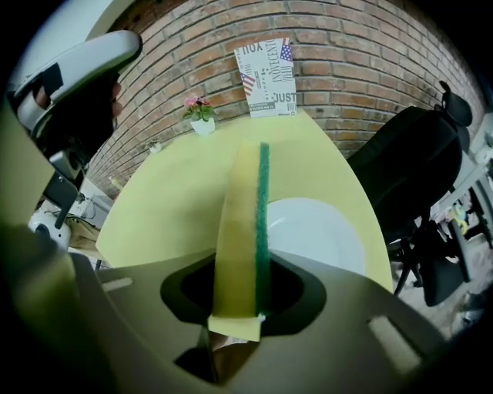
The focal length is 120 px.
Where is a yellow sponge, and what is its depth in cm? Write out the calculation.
Location: (239, 222)
Opposite edges: (218, 237), (267, 242)
Apparent size = √((267 − 218)² + (242 − 237)²) = 49 px
Actual size ≈ 4.1 cm
Depth = focal length × actual size / apparent size = 120 × 4.1 / 49 = 10.0 cm
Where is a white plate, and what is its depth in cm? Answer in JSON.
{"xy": [320, 230], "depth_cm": 12.6}
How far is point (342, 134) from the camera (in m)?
0.434
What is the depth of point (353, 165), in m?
0.342
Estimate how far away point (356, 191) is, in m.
0.144
